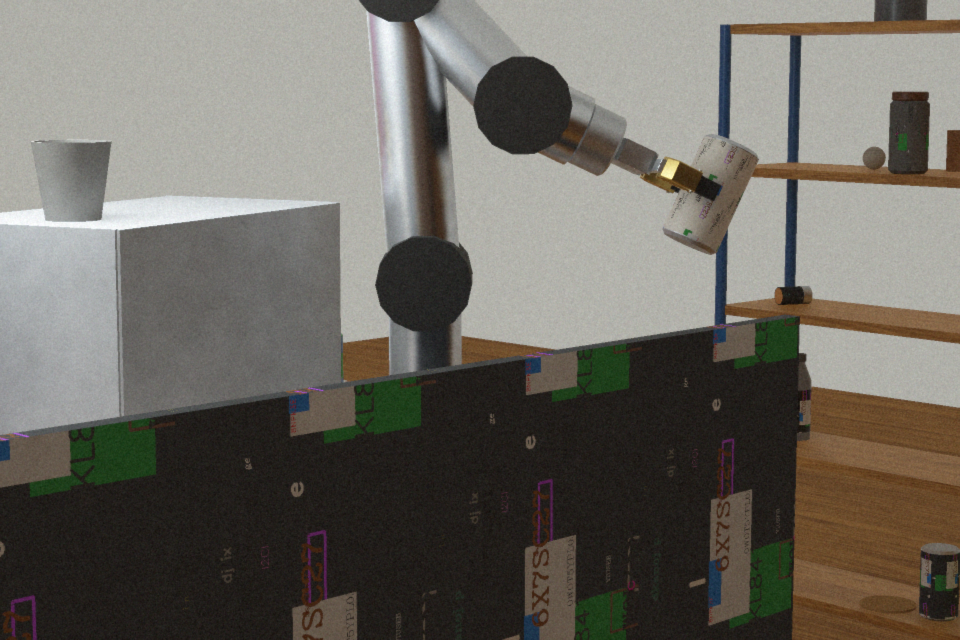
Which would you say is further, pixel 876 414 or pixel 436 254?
pixel 876 414

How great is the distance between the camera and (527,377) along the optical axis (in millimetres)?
1742

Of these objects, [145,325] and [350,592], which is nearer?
[350,592]

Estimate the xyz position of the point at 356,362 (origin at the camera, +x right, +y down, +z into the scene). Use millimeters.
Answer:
(-509, 175, 7718)

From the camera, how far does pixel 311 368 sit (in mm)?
2170

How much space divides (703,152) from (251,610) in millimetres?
812

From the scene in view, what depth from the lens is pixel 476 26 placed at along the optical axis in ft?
6.634

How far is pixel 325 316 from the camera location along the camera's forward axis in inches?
86.27

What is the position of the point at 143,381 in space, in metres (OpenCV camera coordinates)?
(-0.338, 0.062, 1.881)

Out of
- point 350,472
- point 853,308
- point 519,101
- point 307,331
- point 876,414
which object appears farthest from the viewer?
point 876,414

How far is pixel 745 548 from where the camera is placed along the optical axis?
2012mm

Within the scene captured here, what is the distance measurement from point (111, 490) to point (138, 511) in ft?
0.104

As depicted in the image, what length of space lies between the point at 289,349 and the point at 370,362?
560.1cm

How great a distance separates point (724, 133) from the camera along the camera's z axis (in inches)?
132.29

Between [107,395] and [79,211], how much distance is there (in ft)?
0.658

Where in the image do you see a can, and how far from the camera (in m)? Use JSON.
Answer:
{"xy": [703, 213], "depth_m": 2.058}

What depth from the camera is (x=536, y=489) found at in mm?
1766

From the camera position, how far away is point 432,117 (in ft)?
6.716
